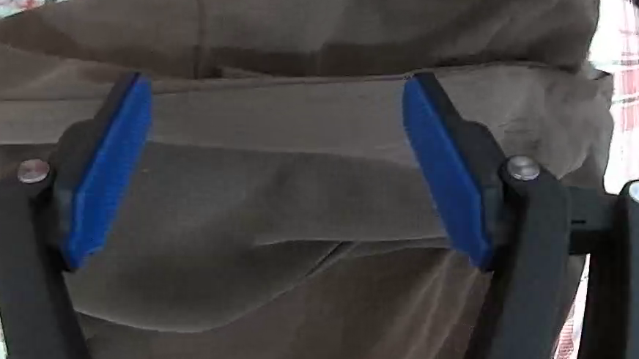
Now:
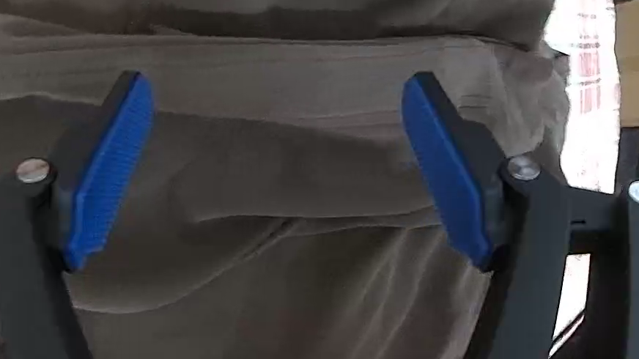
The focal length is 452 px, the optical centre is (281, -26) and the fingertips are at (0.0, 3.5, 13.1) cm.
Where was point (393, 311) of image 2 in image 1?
[438, 328]
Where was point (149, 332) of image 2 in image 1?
[208, 351]
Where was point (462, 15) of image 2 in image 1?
[509, 42]
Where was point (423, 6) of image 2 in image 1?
[473, 36]
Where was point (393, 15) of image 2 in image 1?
[444, 46]
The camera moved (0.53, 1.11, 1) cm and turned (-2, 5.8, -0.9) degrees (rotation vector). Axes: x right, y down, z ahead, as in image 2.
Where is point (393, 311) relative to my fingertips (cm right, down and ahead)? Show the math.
Match in image 1: (438, 328)
Lens distortion: too large to triangulate
Depth by eye ≈ 21.2 cm
Right of the camera ≈ 6.8 cm
Down from the camera ≈ 20.5 cm
Offset = (right, down, depth) - fingertips = (6.8, 20.5, 21.2) - (0.0, 3.5, 13.1) = (6.8, 17.0, 8.1) cm
Between the fingers? no
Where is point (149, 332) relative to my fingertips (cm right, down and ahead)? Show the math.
Match in image 1: (208, 351)
Lens distortion: too large to triangulate
Depth by eye ≈ 15.6 cm
Right of the camera ≈ -6.2 cm
Down from the camera ≈ 17.0 cm
Offset = (right, down, depth) - fingertips = (-6.2, 17.0, 15.6) - (0.0, 3.5, 13.1) = (-6.2, 13.5, 2.5) cm
Between the fingers? no
